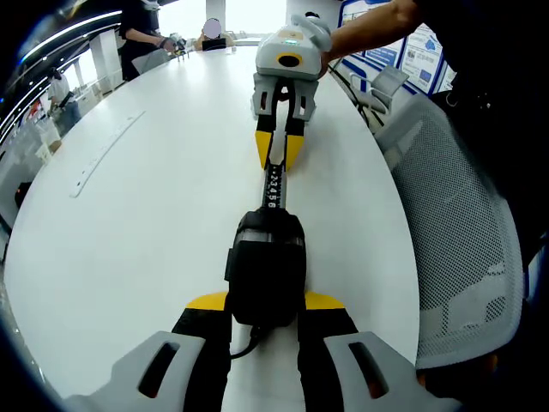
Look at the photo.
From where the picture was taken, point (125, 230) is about 18.1 cm away.
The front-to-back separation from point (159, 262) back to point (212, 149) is 10.0 cm.
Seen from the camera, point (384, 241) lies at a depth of 20.1 cm.
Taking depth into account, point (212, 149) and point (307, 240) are 19.8 cm apart.
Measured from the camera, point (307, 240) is 19.6 cm away.
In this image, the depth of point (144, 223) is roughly 18.9 cm.
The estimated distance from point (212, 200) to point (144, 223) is 9.6 cm.
